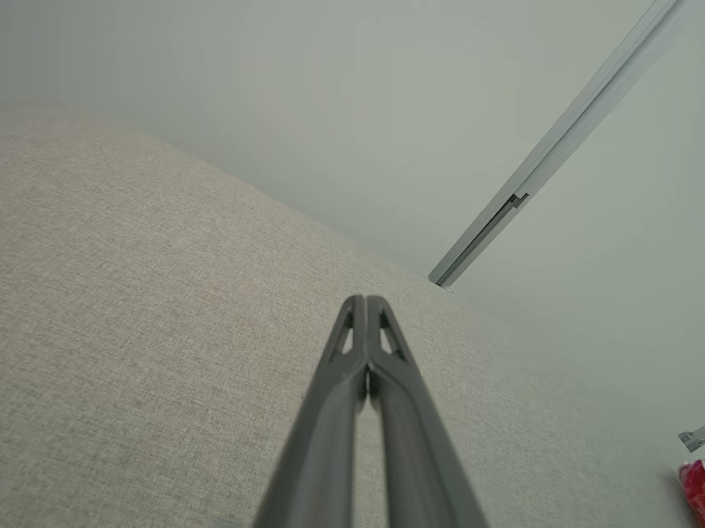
**Give the depth of the spot at column 157, row 94 relative to the camera. Tell me briefly.**
63.9 cm from the camera.

**For this image, determine the depth of the spot at column 587, row 435. Tell me briefly.**
About 36.2 cm from the camera.

**Distance from the spot at column 451, row 275 to the spot at column 323, row 91? Tell me briefly.**
I'd say 45.7 cm.

**Please report the distance between the lens and the spot at column 2, row 174. Tell me briefly.**
I'd estimate 25.9 cm.

**How far is the spot at column 157, row 94 located from the spot at column 587, row 435? Tell me briefly.**
Close to 80.6 cm.

